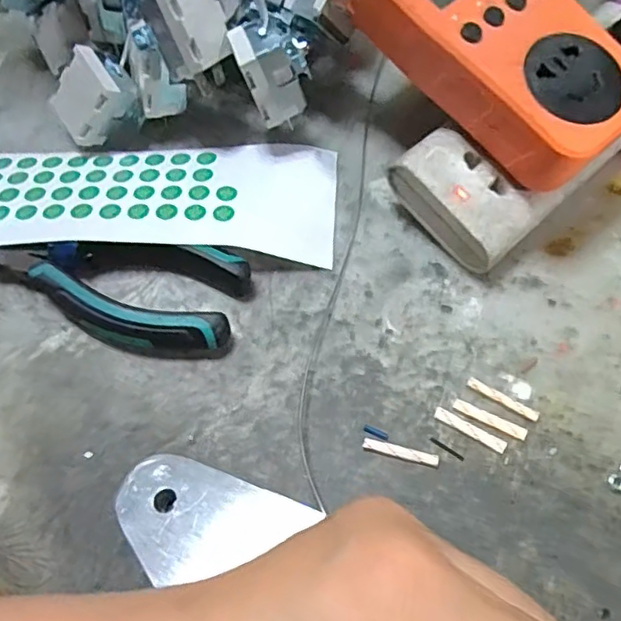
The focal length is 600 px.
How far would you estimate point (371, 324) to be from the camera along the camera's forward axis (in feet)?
0.87

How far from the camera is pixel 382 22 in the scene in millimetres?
253

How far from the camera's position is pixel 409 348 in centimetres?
26.0

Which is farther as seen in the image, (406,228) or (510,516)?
(406,228)

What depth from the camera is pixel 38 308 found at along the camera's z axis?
0.890ft

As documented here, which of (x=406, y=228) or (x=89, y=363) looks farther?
(x=406, y=228)

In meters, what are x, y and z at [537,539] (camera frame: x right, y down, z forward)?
(0.085, 0.085, 0.223)

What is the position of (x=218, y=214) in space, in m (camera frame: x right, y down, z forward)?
(-0.042, -0.044, 0.273)

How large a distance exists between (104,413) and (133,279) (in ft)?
0.21

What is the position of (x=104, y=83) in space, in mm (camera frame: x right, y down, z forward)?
(-96, -106, 278)

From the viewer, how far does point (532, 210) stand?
26.1 cm

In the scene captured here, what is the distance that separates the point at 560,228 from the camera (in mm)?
283

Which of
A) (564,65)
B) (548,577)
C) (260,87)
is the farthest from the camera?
(260,87)

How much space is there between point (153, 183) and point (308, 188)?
0.244 ft

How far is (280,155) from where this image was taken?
29.8 centimetres

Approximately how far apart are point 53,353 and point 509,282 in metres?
0.21

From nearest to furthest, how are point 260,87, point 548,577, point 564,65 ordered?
1. point 548,577
2. point 564,65
3. point 260,87

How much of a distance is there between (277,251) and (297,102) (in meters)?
0.07

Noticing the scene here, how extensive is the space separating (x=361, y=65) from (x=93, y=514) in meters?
0.27

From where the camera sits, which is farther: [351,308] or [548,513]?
[351,308]

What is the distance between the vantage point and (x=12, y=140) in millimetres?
323

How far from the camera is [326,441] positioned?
24.1 cm

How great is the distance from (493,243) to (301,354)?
0.10 m
